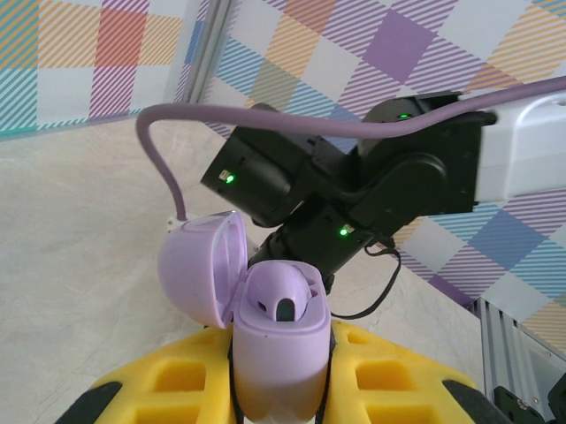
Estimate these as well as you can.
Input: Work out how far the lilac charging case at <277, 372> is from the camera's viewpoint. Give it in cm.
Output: Around 6.3 centimeters.
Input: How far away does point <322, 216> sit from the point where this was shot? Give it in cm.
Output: 23.6 centimeters, roughly.
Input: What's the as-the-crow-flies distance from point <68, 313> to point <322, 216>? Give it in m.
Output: About 0.256 meters apart.
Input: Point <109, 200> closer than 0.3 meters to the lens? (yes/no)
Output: no
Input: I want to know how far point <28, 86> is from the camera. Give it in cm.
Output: Somewhere near 46.8 centimeters.
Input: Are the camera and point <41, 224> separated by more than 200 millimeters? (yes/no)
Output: yes
